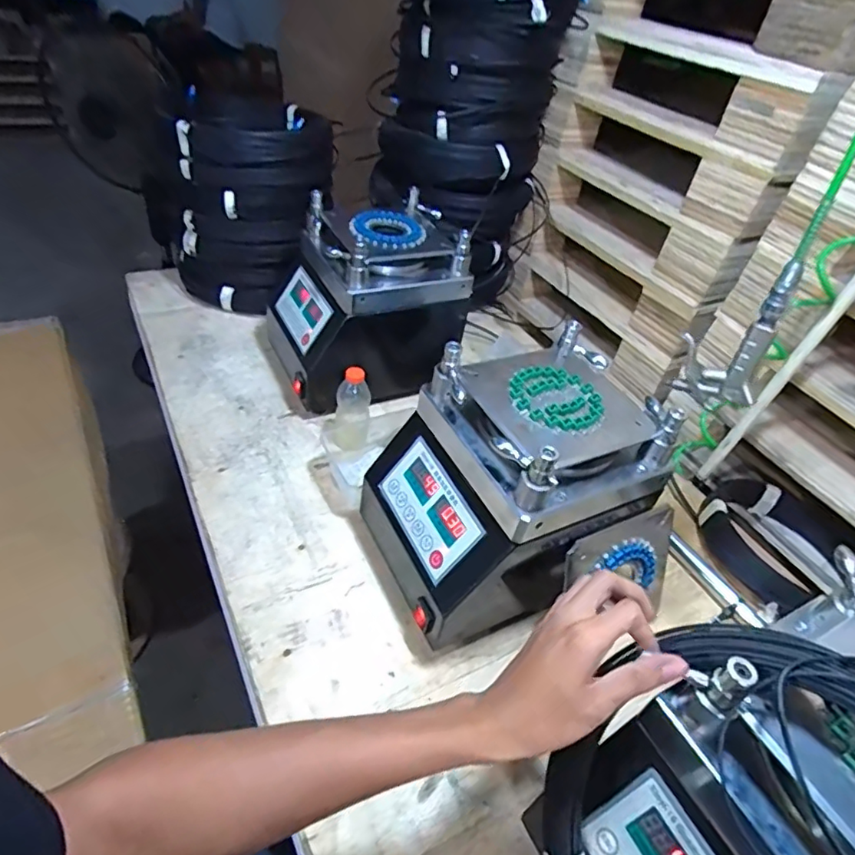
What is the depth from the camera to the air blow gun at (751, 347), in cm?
59.1
